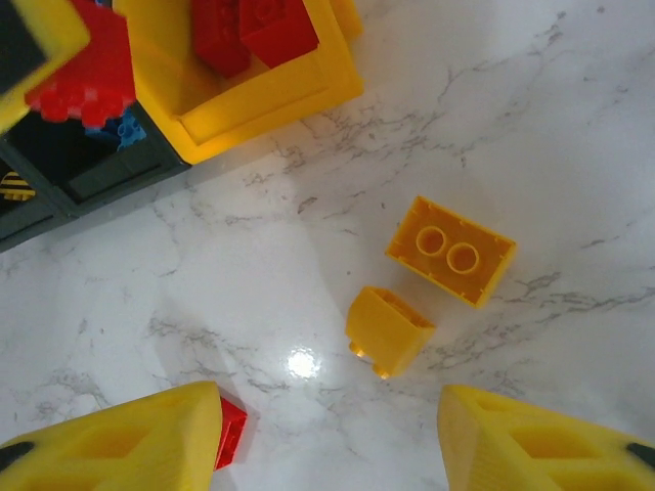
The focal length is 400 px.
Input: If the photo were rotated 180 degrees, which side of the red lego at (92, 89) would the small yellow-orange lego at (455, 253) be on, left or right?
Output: left
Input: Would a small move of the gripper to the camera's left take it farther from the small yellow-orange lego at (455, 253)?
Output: yes
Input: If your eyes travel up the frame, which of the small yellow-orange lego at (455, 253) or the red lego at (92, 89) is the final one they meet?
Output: the red lego
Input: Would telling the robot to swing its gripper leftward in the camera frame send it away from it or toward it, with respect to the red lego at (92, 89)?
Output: toward it
